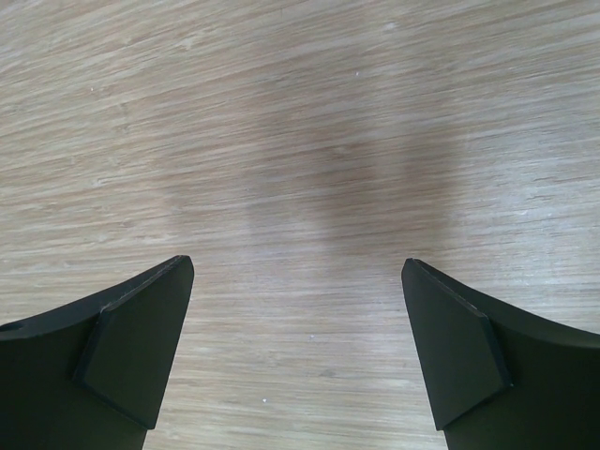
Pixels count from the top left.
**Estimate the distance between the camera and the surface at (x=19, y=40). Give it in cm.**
About 22.2 cm.

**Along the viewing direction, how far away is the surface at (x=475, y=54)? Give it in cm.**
15.3 cm.

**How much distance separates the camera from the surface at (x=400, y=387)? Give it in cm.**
20.0 cm from the camera.

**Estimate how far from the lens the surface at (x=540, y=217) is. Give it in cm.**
Somewhere near 16.0 cm.

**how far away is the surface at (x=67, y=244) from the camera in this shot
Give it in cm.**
Maybe 25.0 cm.

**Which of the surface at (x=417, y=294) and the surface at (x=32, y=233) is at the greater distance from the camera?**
It's the surface at (x=32, y=233).

